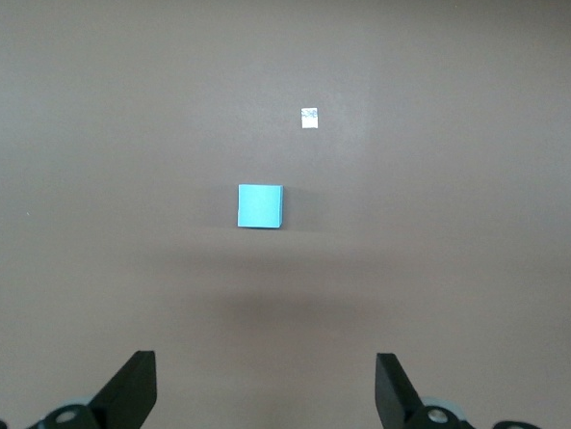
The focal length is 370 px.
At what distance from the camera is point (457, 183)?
1.901ft

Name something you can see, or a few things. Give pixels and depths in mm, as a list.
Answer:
- blue block [259, 204]: 543 mm

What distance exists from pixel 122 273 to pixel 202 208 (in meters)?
0.172

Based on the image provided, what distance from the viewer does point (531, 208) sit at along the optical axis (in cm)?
58.0

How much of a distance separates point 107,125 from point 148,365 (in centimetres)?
53.1

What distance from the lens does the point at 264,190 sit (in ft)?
1.775

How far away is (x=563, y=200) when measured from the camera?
0.577 m

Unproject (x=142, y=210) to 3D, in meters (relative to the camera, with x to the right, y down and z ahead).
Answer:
(-0.229, -0.006, 0.598)

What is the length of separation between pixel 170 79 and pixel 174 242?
0.253 meters

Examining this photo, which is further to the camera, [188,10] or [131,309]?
[131,309]

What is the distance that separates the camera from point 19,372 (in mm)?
638

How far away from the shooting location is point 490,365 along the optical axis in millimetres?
613

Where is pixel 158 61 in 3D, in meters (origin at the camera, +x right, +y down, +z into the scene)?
(-0.193, -0.233, 0.569)

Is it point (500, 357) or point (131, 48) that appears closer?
point (131, 48)

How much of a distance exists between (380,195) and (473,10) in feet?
0.995

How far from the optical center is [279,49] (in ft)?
1.845

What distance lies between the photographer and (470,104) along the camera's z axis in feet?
1.852
